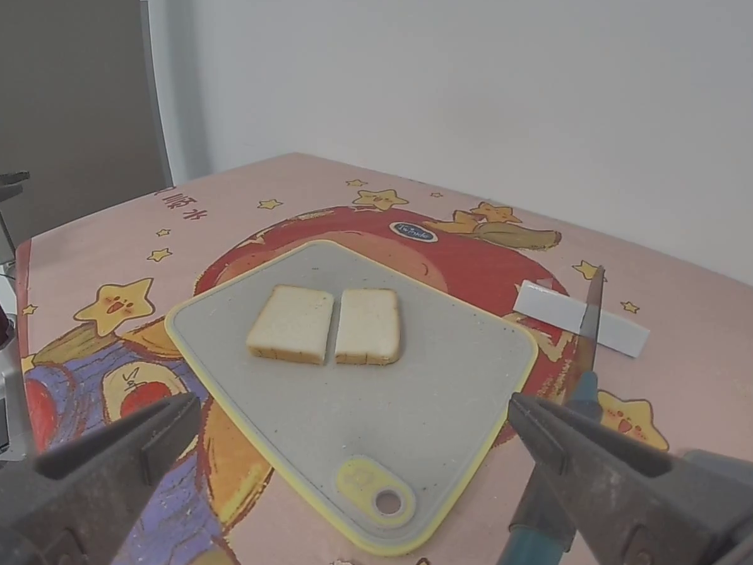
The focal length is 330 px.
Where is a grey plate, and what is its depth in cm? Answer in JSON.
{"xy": [426, 416], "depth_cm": 18.5}
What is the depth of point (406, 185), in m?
0.557
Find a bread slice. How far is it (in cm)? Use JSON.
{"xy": [291, 325], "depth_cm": 24.2}
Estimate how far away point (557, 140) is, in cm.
40.9
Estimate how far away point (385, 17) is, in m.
0.498
